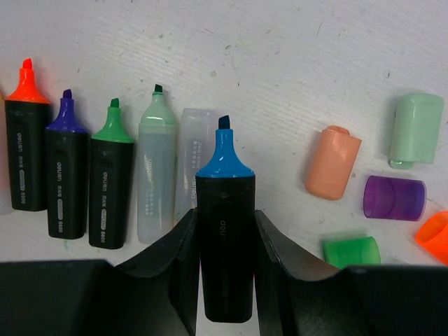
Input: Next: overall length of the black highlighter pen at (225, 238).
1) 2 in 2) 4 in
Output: 2) 4 in
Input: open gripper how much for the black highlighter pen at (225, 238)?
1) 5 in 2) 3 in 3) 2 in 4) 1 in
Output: 4) 1 in
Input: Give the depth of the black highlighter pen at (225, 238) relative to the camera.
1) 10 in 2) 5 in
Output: 2) 5 in
